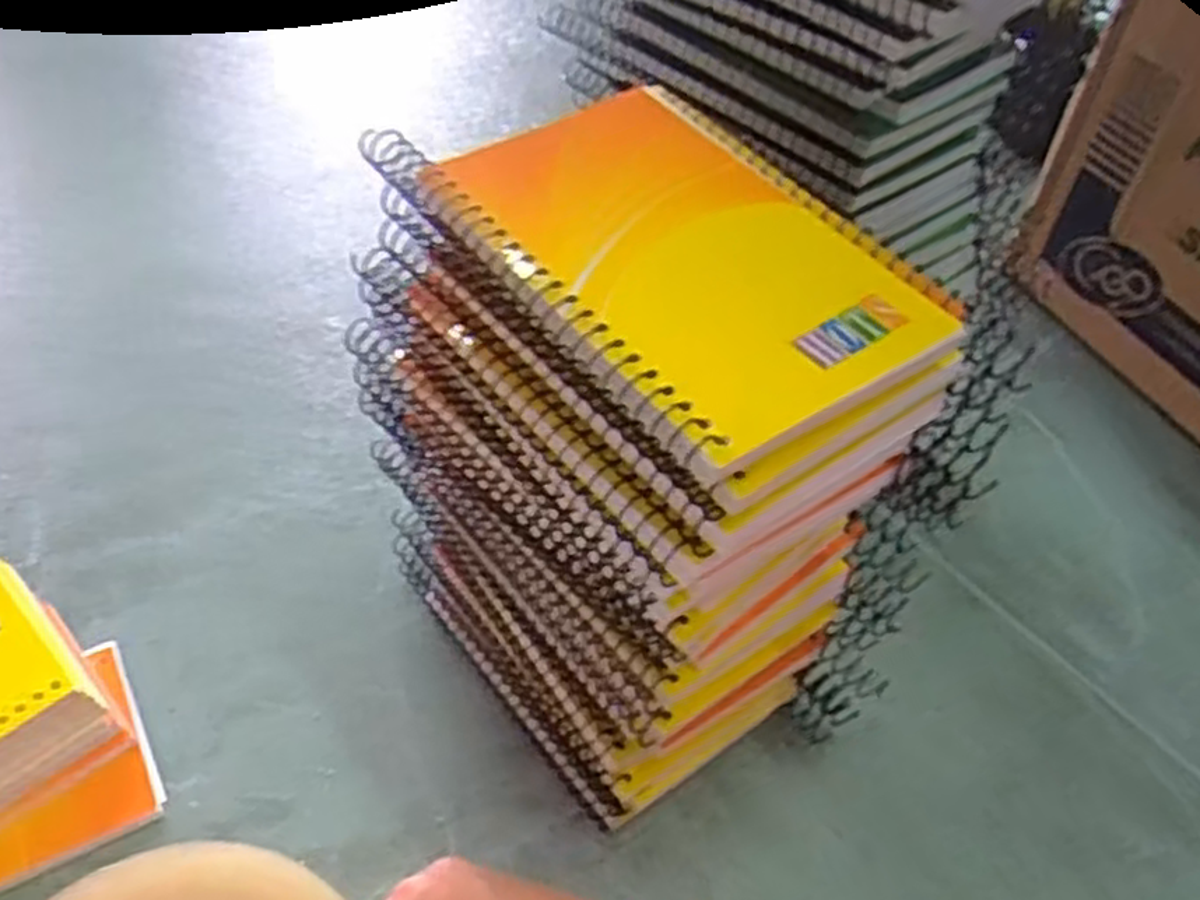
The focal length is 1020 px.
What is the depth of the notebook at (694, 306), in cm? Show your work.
Opposite edges: (430, 167), (961, 332)
True size ≈ 15.0 cm
Size in the image = √((961 - 430)² + (332 - 167)²) = 556 px
Distance from the camera = focal length · true size / size in the image = 1020 · 15.0 / 556 = 27.5 cm
